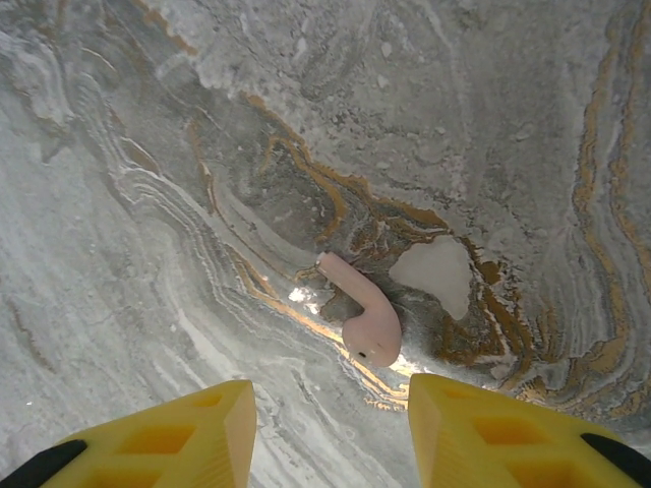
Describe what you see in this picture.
A single pale pink earbud lies on a grey marble-patterned surface with gold and white veins, with two yellow gripper fingers at the bottom edge.
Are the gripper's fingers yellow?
Yes, they're yellow.
what depth is the surface at (460, 139) at
Answer in millimetres.
90
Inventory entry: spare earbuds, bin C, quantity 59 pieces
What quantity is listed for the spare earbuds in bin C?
59 pieces
From this vantage point, how far off is the surface at (326, 25)? Answer in millimetres.
93
How long would a straight line from the loose earbud @ (365, 317) to the counter @ (122, 203) be? Answer in millimetres.
88
Of the two, the counter @ (122, 203) and the loose earbud @ (365, 317), which one is farther back?
counter
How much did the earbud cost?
The photo can't tell me that.
